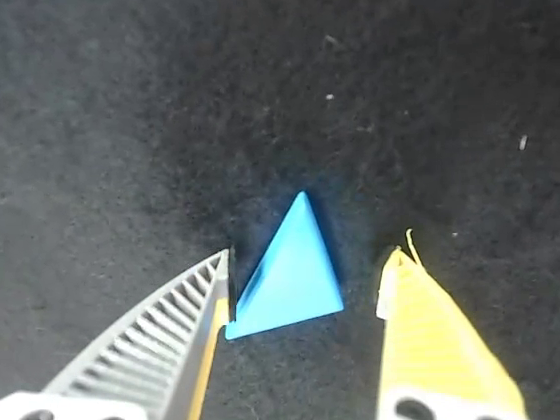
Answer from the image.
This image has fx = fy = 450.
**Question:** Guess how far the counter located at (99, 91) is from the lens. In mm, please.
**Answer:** 111 millimetres

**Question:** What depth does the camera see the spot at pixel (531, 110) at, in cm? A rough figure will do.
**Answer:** 11 centimetres

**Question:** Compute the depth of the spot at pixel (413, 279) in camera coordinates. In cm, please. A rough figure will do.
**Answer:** 12 centimetres

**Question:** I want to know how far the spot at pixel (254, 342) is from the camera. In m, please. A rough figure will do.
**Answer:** 0.15 metres

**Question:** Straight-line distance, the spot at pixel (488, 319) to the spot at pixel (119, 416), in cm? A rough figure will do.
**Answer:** 11 centimetres

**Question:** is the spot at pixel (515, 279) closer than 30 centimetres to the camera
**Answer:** yep

